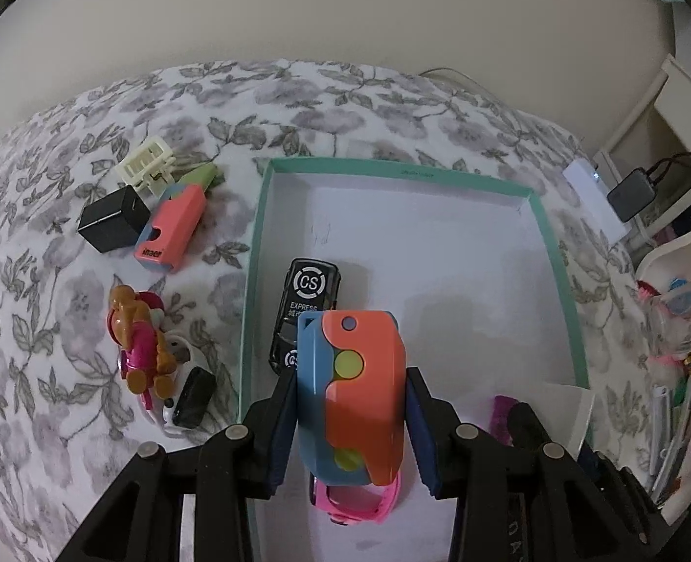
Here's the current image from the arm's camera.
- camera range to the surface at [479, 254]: 0.222 meters
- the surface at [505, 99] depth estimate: 0.370 meters
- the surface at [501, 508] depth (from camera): 0.044 meters
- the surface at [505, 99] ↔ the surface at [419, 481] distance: 0.519 meters
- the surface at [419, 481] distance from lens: 0.150 meters
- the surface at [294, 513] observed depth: 0.136 meters
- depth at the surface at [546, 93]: 0.336 meters
